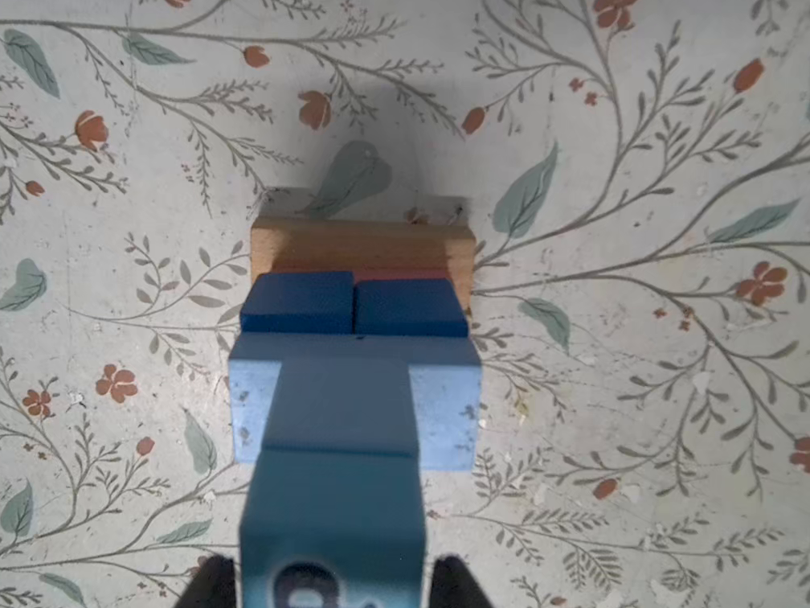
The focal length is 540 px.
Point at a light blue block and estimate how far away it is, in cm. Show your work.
Pixel: (332, 532)
Opposite edges: (240, 556), (422, 565)
Apparent size = sqrt((422 - 240)**2 + (565 - 556)**2) = 182 px
Actual size ~ 2.8 cm
Depth = focal length * actual size / apparent size = 540 * 2.8 / 182 = 8.3 cm
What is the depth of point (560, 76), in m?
0.173
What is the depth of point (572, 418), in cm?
21.4
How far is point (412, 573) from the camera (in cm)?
8.2
